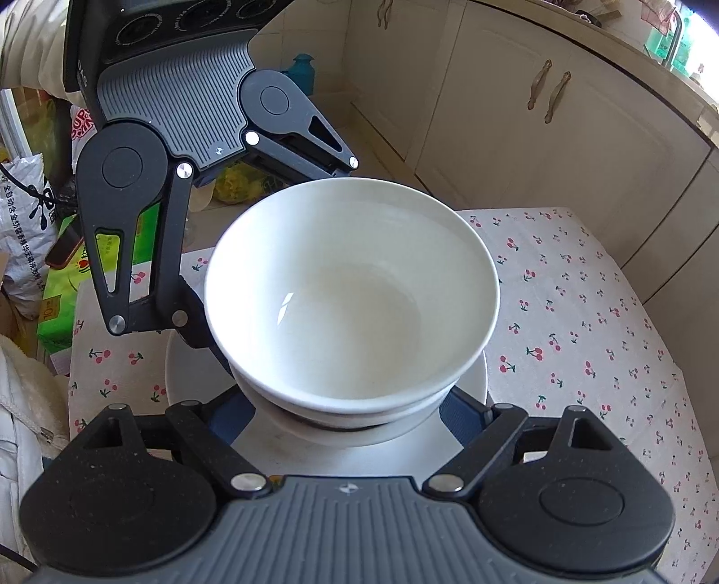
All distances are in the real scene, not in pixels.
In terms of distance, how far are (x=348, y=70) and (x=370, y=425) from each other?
5.708 feet

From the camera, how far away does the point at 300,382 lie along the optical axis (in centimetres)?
12.9

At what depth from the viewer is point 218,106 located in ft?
0.41

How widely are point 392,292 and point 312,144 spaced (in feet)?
0.30

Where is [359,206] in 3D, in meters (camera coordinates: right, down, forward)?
(0.005, -0.045, 0.145)

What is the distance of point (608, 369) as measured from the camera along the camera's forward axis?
0.24 m

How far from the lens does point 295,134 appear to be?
15.7 cm

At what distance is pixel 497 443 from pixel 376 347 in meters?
0.07

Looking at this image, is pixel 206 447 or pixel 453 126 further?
pixel 453 126

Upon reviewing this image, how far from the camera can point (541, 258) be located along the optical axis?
0.31 meters

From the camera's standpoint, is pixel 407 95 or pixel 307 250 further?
pixel 407 95

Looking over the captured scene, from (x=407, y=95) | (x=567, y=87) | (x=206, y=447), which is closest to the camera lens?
(x=206, y=447)

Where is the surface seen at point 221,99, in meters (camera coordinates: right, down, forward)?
(-0.058, -0.097, 0.125)

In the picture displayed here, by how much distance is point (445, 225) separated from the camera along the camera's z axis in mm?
131

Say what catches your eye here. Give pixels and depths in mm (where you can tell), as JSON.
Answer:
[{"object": "green box", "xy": [58, 287]}, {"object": "teal bottle", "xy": [302, 67], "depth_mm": 1191}, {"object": "printed bag", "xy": [22, 215]}]

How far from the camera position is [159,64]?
9.5 centimetres

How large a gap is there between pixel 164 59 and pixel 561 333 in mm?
341

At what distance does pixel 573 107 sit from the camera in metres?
0.48
